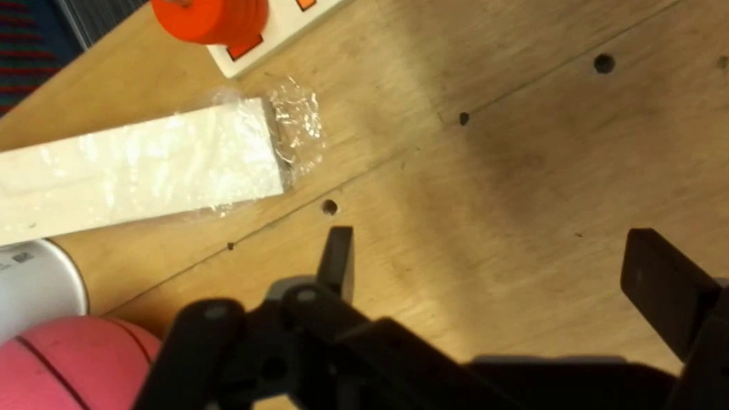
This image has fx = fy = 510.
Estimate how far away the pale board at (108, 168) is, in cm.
28.3
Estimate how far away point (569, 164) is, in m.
0.248
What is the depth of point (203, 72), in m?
0.284
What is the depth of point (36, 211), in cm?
29.0
